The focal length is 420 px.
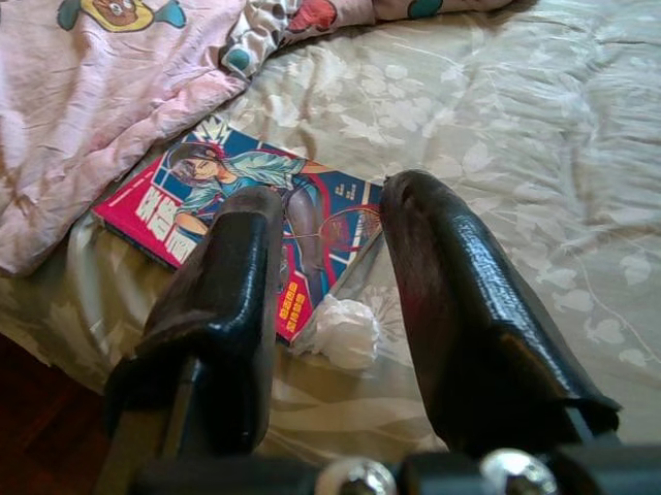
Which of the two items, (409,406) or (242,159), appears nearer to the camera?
(409,406)

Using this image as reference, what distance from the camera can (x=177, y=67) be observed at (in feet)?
1.468

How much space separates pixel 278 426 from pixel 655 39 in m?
0.665

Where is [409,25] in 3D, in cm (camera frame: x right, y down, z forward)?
(11.3, -30.3, 57.2)

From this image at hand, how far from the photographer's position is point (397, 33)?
1.834 feet

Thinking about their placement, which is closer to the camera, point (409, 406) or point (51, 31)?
point (409, 406)

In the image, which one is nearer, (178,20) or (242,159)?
(242,159)

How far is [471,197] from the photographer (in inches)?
14.59

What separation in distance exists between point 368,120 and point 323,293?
0.225 meters

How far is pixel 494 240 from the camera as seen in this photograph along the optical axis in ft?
0.233

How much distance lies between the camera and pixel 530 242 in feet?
1.110

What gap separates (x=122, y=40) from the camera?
0.455m

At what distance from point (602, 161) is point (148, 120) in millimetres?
440

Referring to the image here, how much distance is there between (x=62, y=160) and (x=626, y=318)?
0.477m

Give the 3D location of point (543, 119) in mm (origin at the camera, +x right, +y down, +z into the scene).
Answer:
(232, -135, 444)

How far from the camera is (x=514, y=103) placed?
1.516ft

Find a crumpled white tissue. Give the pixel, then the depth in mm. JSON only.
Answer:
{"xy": [337, 331], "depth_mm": 287}

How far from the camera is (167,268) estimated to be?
0.325 metres
